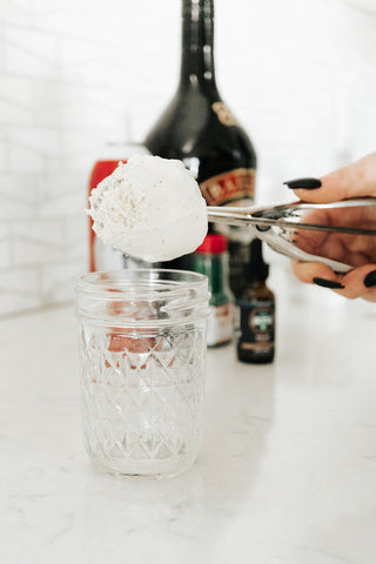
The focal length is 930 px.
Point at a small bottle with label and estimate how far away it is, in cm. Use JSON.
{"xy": [255, 311], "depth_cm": 60.2}
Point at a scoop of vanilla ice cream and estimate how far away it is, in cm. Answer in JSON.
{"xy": [149, 209], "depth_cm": 41.7}
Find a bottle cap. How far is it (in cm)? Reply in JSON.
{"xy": [256, 262], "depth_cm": 60.9}
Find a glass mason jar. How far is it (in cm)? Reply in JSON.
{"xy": [142, 368], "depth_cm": 45.7}
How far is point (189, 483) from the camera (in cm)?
43.6
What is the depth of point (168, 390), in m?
0.458
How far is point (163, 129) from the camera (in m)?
0.687
